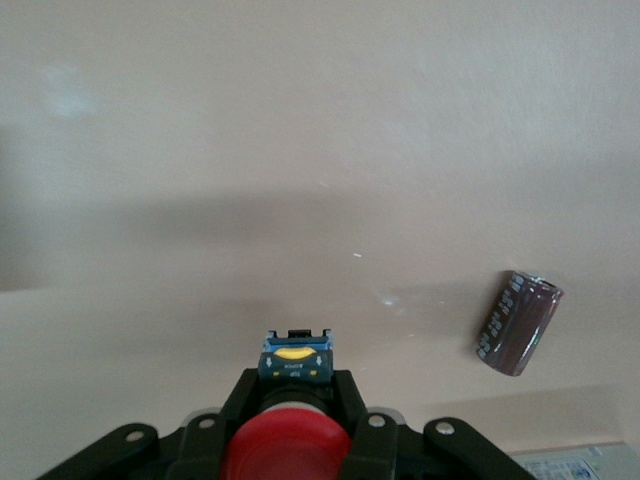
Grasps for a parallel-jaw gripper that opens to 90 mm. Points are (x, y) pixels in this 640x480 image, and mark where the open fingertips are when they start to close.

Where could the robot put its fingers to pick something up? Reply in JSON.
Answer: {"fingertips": [[491, 373], [530, 257]]}

